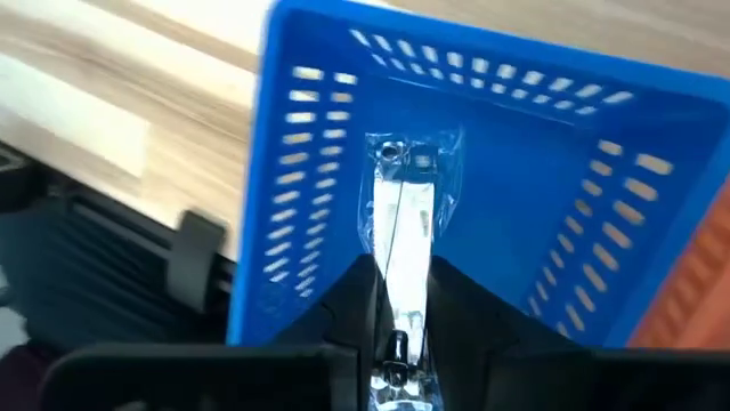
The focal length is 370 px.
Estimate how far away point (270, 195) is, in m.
0.119
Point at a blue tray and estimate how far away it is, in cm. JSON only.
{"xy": [548, 171], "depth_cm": 13.8}
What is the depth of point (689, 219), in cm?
8.6
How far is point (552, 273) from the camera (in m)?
0.146
